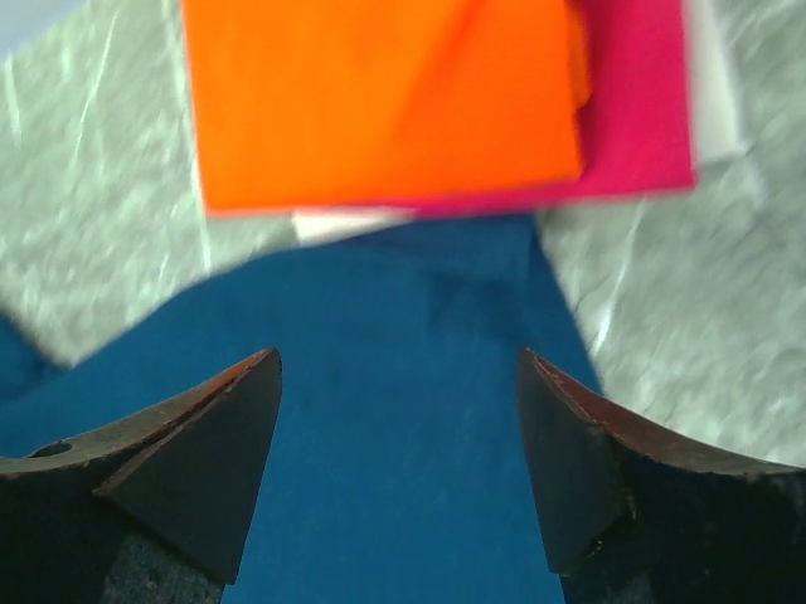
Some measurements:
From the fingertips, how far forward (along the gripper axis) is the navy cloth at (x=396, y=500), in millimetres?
25mm ahead.
